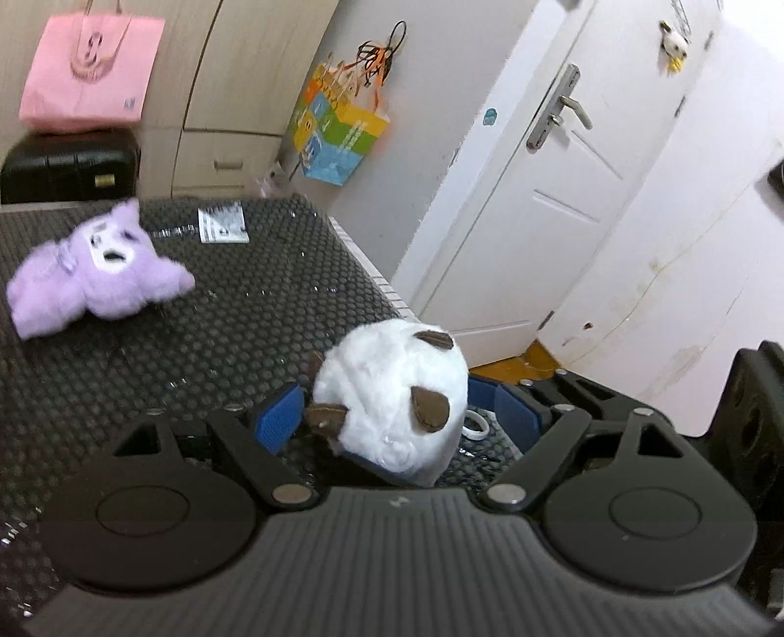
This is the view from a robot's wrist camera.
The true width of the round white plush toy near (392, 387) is 6.8 cm.
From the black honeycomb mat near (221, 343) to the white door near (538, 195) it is 83.9 cm.
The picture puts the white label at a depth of 26.8 cm.
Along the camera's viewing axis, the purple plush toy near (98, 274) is 14.3 cm out.
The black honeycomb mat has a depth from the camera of 19.1 cm.
